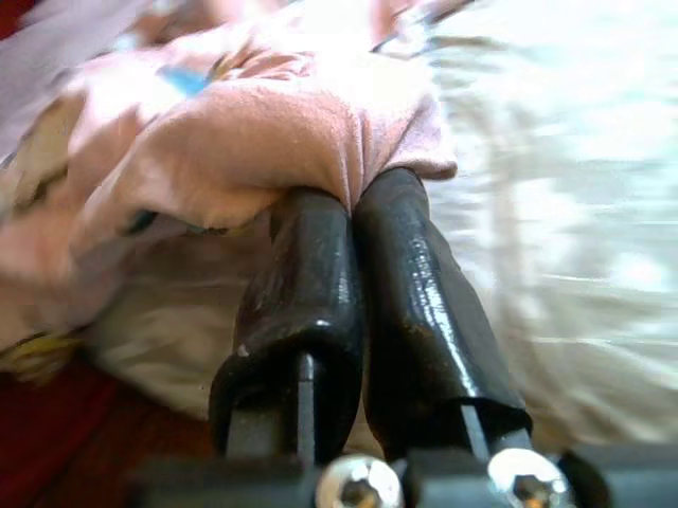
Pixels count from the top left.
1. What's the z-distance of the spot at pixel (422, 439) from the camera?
The spot at pixel (422, 439) sits about 7.9 cm away.
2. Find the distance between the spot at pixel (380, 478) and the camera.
Roughly 5.4 cm.
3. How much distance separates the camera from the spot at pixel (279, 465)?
Looks like 5.2 cm.
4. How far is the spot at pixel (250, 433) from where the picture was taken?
About 6.9 cm from the camera.
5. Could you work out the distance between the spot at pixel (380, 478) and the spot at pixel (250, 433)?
Estimated: 2.5 cm.
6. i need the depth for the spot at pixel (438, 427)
7.6 cm, roughly.
